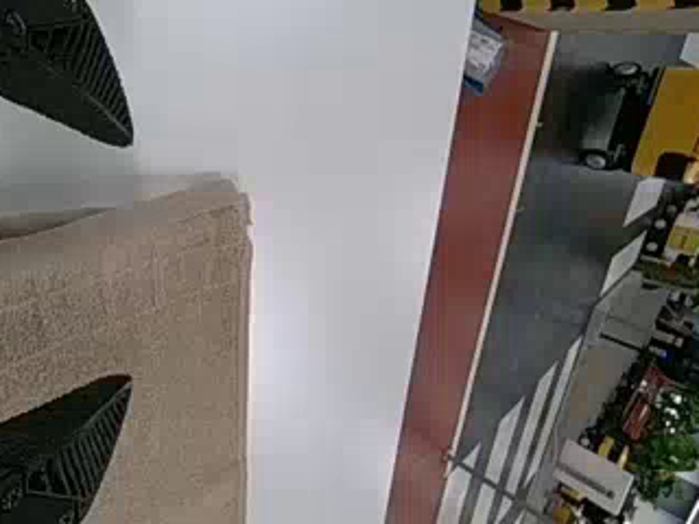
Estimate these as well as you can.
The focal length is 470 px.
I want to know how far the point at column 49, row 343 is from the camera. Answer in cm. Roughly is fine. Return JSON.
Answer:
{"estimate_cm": 22}
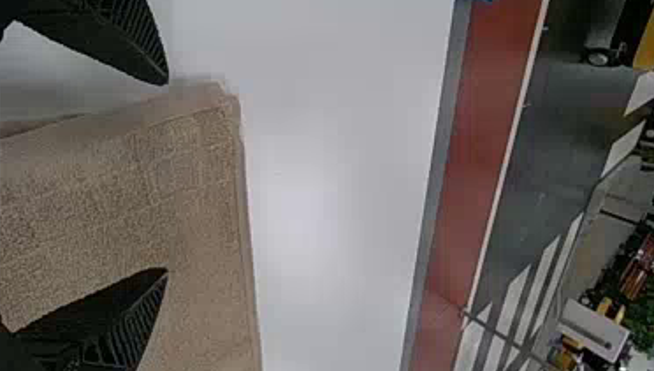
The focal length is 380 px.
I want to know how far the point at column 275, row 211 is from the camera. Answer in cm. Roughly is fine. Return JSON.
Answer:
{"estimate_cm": 32}
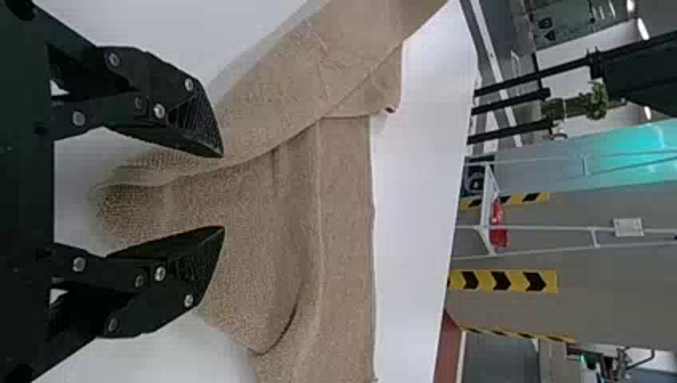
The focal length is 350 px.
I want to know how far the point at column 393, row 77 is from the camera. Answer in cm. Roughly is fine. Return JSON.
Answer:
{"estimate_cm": 49}
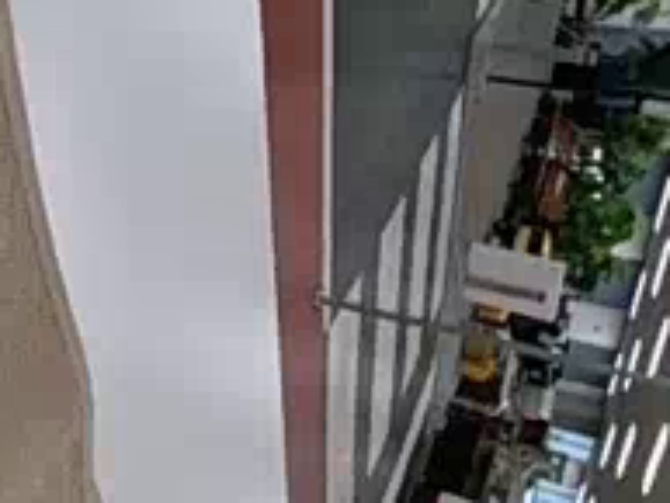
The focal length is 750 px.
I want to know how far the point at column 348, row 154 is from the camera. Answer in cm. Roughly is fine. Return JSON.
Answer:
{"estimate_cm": 374}
